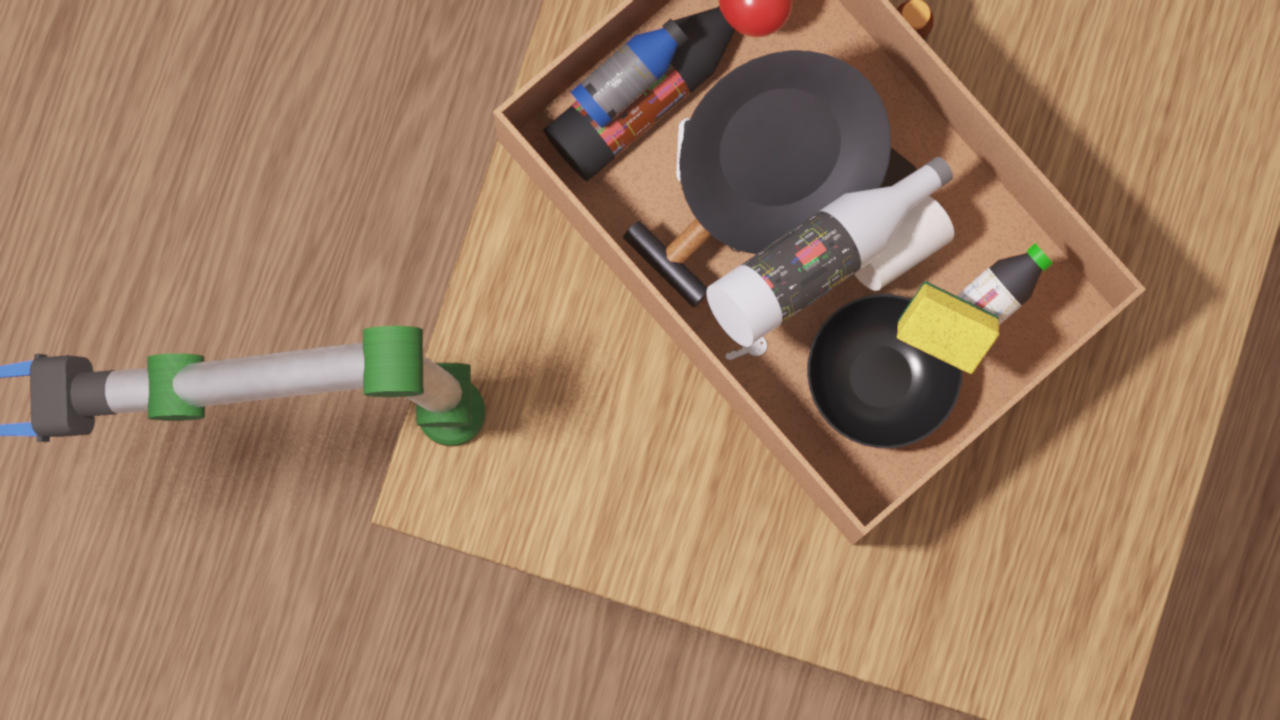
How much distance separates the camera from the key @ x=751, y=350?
around 3.69 metres

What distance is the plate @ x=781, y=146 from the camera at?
around 3.56 metres

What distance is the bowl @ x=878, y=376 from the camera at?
around 3.69 metres

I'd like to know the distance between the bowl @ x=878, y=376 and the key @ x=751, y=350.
around 0.14 metres

